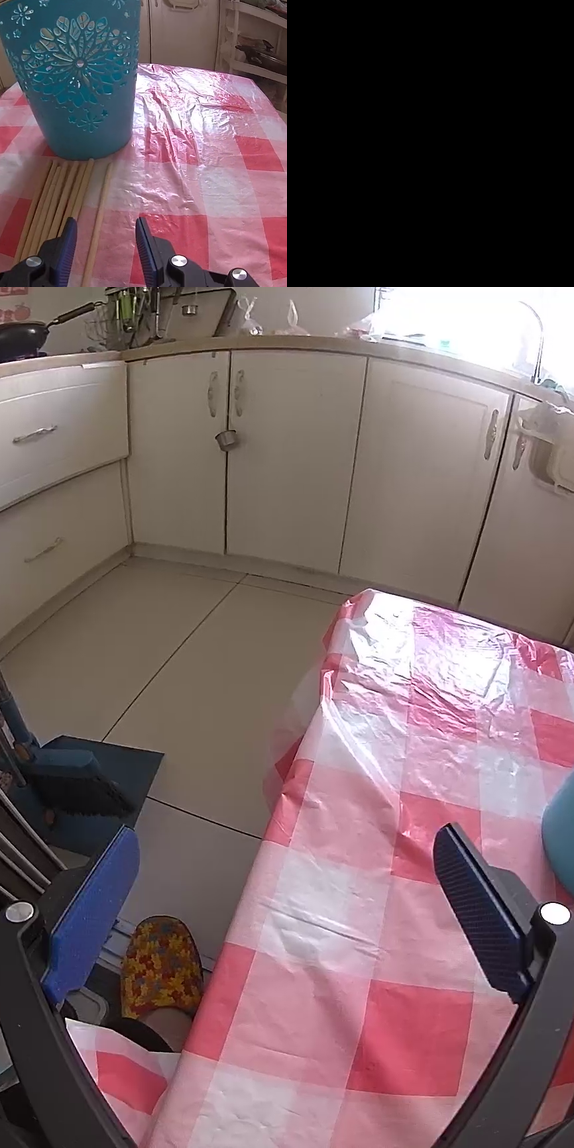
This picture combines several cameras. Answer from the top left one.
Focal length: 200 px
Q1. please estimate depth for the teal perforated holder at column 73, row 75
a) 5 inches
b) 2 inches
A1. a)

Q2. distance camera the spot at column 22, row 121
a) 6 inches
b) 28 inches
c) 17 inches
d) 10 inches
A2. d)

Q3. Which one is deeper in the image, the spot at column 142, row 59 or the spot at column 73, row 125?
a) the spot at column 142, row 59
b) the spot at column 73, row 125
A3. a)

Q4. Does the spot at column 231, row 200 or the spot at column 251, row 75 sit farther from the camera?
a) the spot at column 231, row 200
b) the spot at column 251, row 75
A4. b)

